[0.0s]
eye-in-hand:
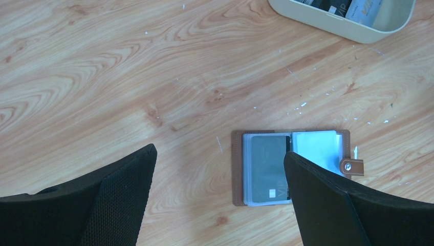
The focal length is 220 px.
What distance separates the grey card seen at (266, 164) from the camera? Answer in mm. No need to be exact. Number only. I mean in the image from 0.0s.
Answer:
290
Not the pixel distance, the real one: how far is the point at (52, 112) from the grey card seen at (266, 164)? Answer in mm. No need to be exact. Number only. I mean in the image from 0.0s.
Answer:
297
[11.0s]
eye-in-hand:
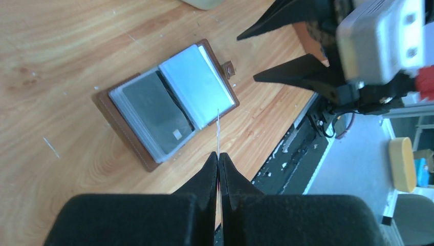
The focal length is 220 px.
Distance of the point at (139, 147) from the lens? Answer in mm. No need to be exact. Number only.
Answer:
247
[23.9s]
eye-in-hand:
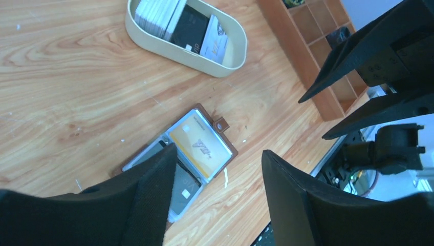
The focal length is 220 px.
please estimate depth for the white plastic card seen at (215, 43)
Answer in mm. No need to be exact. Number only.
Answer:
369
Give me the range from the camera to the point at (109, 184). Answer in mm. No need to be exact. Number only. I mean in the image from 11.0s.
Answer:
232
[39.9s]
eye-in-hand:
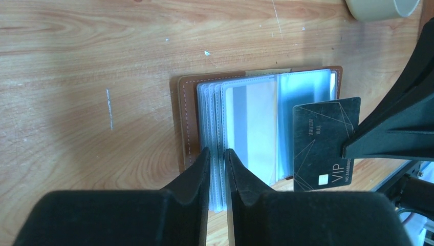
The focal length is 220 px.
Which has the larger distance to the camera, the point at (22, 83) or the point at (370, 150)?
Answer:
point at (370, 150)
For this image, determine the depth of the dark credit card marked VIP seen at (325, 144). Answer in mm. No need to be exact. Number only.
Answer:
184
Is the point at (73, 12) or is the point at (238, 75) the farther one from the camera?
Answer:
point at (238, 75)
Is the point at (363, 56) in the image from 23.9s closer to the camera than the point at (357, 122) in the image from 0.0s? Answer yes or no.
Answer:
yes
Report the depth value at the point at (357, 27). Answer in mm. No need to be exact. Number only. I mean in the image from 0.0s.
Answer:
282
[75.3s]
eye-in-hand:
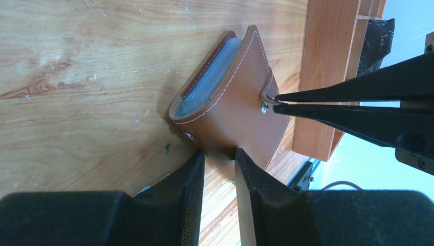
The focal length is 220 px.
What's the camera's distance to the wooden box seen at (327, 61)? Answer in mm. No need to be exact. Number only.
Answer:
249
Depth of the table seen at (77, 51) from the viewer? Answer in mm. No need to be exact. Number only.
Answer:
81
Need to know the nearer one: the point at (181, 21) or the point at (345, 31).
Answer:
point at (181, 21)
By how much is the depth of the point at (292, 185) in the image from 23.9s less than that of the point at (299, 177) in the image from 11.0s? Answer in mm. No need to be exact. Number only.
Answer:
348
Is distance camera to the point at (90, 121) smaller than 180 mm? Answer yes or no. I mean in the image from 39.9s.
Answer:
yes
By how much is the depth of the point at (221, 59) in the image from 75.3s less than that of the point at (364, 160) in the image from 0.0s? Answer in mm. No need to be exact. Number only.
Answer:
183
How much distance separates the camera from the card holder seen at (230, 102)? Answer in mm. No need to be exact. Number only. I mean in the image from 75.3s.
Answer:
122
